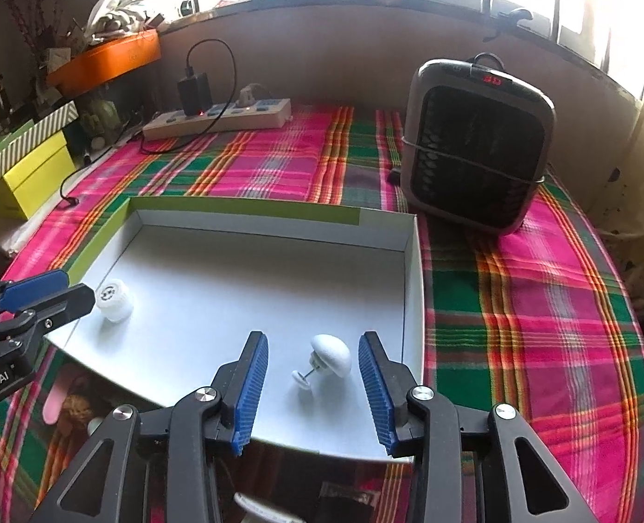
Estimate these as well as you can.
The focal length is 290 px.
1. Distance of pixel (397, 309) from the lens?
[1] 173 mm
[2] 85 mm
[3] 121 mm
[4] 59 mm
1
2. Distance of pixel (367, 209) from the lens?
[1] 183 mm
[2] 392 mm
1
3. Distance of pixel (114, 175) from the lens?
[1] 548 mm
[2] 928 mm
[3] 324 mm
3
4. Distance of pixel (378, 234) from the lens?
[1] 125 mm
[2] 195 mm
2
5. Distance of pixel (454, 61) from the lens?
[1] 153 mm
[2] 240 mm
1
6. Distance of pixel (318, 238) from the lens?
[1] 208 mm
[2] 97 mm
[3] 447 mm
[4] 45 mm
1
